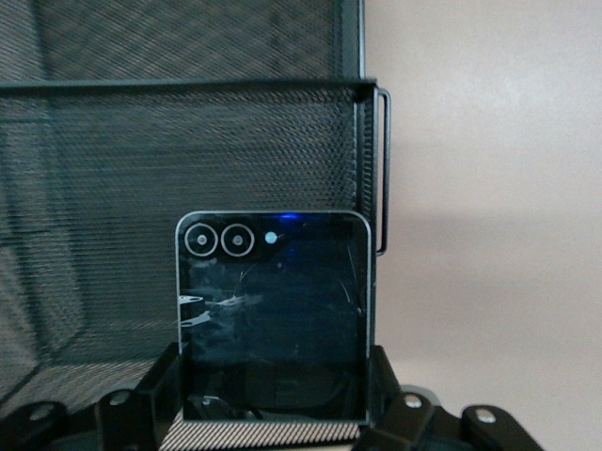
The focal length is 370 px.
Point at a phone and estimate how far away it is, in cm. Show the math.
Location: (275, 284)
Edges: (273, 211), (273, 420)
Span in pixels = 420 - 211 = 209 px
True span: about 7.9 cm
Distance from the camera = focal length * true span / span in pixels = 370 * 7.9 / 209 = 14.0 cm
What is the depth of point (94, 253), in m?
0.329
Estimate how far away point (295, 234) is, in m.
0.136
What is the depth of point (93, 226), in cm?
32.3
